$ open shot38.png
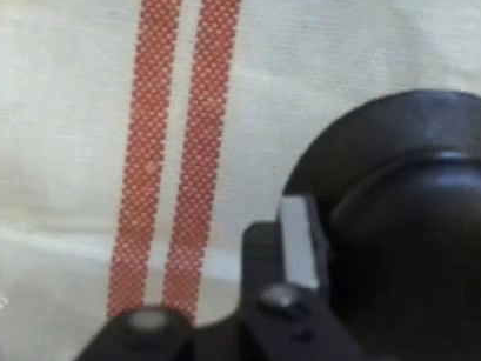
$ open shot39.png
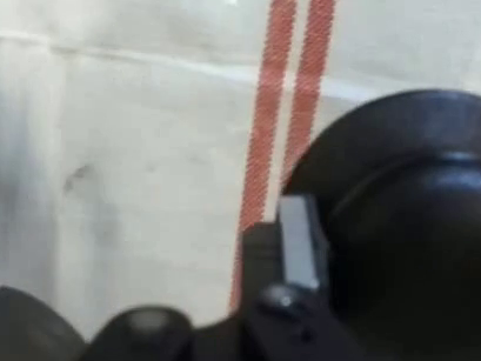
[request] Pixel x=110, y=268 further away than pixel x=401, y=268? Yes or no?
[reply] yes
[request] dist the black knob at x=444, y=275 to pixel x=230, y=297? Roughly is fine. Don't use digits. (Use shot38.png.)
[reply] ten centimetres
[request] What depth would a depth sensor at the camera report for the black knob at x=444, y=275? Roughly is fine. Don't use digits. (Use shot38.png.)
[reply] fifteen centimetres
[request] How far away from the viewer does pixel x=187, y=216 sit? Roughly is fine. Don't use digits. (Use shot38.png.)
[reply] twenty-three centimetres
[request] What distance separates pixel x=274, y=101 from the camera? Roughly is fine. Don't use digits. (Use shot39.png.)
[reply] thirty-four centimetres
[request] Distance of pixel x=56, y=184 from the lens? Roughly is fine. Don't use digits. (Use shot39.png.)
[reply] thirty-six centimetres
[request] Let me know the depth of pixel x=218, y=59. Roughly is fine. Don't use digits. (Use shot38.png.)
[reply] twenty-two centimetres
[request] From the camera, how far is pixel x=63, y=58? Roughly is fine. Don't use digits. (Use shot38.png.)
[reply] twenty-two centimetres
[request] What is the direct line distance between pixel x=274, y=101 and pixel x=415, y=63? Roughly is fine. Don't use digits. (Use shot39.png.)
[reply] six centimetres
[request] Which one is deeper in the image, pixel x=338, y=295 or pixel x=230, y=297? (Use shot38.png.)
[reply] pixel x=230, y=297
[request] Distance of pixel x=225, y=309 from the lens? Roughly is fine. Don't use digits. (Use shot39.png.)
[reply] thirty-eight centimetres
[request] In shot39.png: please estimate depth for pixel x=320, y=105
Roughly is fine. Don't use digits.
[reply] thirty-four centimetres
